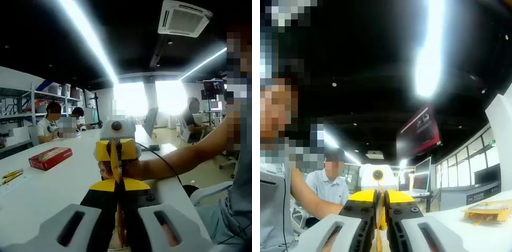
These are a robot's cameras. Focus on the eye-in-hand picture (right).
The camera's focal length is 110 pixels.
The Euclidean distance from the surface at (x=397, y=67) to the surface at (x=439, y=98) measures 1.31 m.
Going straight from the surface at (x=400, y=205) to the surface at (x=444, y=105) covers 3.09 m.
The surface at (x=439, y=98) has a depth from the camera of 2.50 m.
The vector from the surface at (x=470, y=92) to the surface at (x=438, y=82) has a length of 1.05 m.
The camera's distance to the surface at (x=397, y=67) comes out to 1.93 m.
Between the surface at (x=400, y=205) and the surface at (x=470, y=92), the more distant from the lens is the surface at (x=470, y=92).
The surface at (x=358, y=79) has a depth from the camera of 2.15 m.
